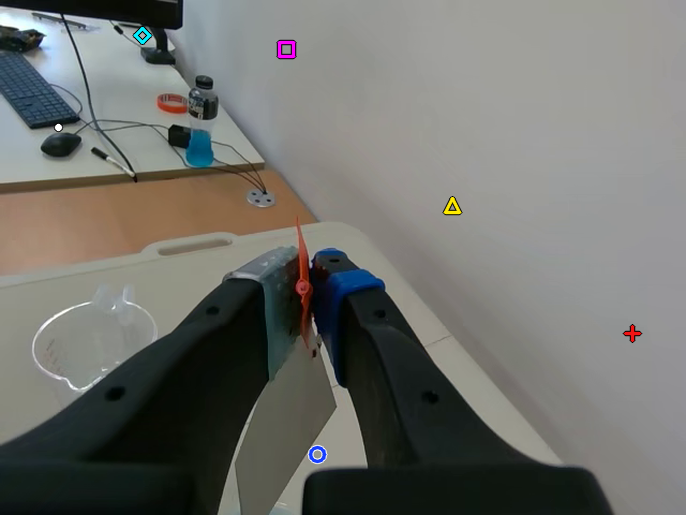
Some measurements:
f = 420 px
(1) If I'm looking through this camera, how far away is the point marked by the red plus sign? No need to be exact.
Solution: roughly 0.53 m
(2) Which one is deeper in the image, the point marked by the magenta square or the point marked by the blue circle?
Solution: the point marked by the magenta square
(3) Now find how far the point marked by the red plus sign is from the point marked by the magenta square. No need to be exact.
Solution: roughly 0.94 m
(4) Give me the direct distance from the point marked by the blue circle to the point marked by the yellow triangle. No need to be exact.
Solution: roughly 0.47 m
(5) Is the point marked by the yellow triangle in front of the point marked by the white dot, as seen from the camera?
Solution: yep
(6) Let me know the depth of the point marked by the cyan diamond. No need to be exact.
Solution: roughly 1.58 m
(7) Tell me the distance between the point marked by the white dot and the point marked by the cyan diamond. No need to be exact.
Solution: roughly 0.75 m
